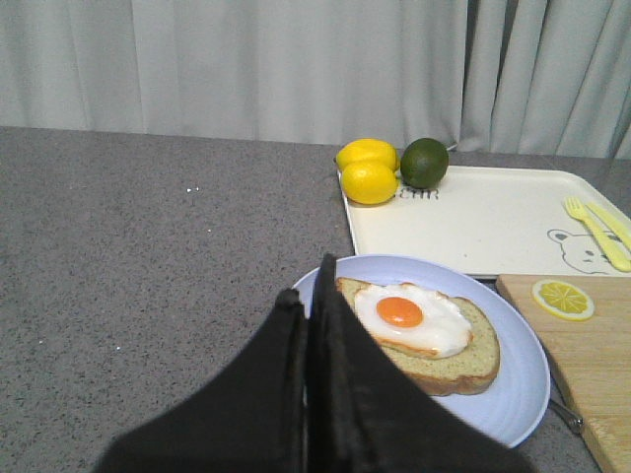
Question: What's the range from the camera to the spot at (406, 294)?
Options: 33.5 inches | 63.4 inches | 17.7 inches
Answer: 17.7 inches

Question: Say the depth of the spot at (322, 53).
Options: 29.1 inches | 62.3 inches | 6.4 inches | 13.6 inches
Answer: 29.1 inches

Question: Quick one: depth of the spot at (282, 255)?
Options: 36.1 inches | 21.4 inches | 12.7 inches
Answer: 21.4 inches

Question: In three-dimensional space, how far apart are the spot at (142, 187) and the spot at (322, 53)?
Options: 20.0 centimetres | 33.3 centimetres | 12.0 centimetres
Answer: 33.3 centimetres

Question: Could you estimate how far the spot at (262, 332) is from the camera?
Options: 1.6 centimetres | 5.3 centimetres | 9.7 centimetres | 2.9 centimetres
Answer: 9.7 centimetres

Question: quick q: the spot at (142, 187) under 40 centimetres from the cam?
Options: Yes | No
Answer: No

